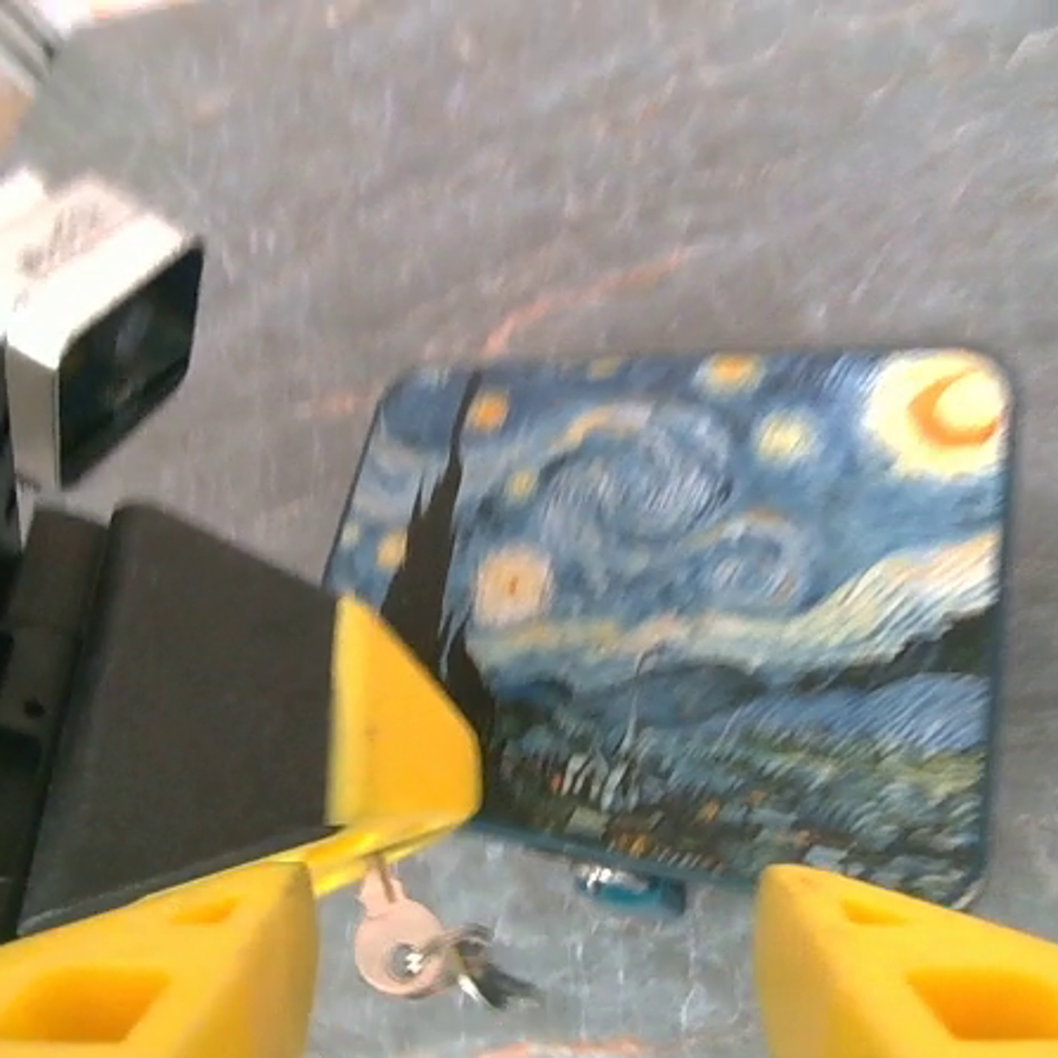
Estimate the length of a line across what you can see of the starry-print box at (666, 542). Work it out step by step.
True size ≈ 12.9 cm
Opposite edges: (649, 875), (677, 357)
Size in pixels = √((677 - 649)² + (875 - 357)²) = 519 px
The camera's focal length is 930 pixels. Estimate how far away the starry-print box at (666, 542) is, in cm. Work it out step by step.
Distance from the camera = focal length × true size / size in pixels = 930 × 12.9 / 519 = 23.1 cm
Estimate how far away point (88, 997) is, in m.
0.072
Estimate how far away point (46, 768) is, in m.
0.117
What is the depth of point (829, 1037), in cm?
7.3
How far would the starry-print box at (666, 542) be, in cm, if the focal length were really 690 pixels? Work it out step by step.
Distance from the camera = focal length × true size / size in pixels = 690 × 12.9 / 519 = 17.2 cm
